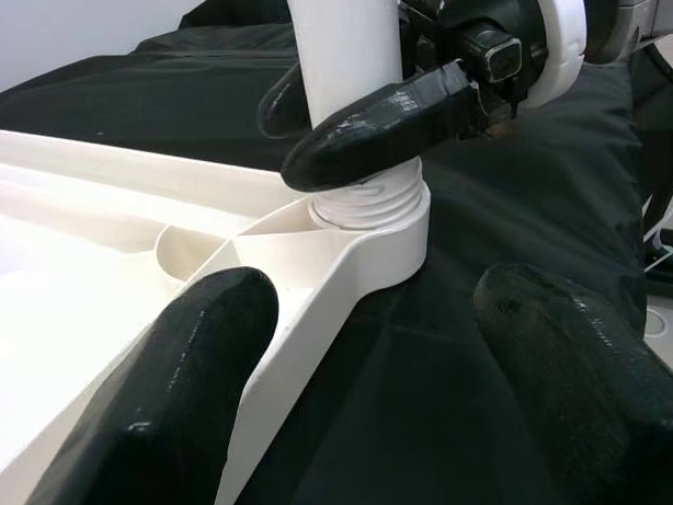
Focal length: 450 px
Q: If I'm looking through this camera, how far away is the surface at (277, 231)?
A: Approximately 20.0 cm.
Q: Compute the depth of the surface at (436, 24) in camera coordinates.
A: Around 15.5 cm.
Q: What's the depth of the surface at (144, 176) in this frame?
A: Depth: 25.6 cm.
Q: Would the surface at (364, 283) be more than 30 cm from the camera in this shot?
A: No
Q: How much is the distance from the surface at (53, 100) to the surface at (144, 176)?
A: About 32.5 cm, straight-line.
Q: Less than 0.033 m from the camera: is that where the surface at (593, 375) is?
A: No
